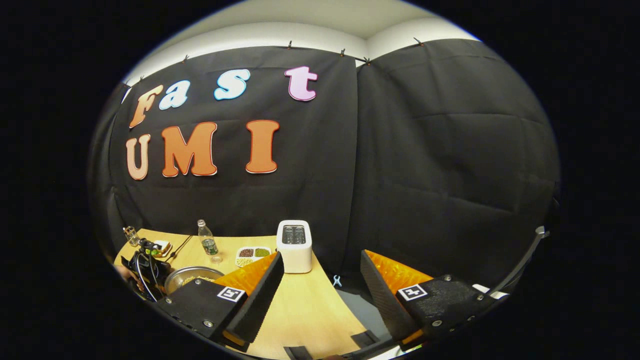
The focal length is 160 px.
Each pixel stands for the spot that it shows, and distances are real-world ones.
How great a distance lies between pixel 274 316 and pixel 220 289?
0.429 metres

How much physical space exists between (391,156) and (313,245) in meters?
0.749

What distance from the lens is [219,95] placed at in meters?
0.583

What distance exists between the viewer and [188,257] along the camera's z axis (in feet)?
1.714

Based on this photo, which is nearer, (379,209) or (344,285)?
(379,209)

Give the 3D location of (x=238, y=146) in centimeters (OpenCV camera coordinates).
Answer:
(-38.7, -27.6, 71.8)

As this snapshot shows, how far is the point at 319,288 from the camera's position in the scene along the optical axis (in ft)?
1.565

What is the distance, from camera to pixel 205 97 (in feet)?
1.831

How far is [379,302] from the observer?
81 mm

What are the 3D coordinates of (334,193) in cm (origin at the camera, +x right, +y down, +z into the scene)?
(10.1, -1.4, 93.2)

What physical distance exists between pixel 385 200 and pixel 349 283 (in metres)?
0.742

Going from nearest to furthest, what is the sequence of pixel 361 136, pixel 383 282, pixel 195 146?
pixel 383 282, pixel 195 146, pixel 361 136

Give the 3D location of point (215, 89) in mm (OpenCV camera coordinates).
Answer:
(-529, -630, 562)

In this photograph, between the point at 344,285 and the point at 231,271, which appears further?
the point at 344,285

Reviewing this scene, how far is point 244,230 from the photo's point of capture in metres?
0.862

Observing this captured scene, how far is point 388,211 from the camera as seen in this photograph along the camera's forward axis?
75.9cm

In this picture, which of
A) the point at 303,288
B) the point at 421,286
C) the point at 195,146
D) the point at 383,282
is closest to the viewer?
the point at 421,286

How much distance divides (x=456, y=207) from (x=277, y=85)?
3.416 feet

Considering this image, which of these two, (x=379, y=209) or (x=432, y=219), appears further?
(x=379, y=209)

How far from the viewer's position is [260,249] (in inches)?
27.08

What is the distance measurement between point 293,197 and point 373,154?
0.516m

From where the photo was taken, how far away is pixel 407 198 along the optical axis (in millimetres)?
663

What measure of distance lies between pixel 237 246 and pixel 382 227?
739 millimetres
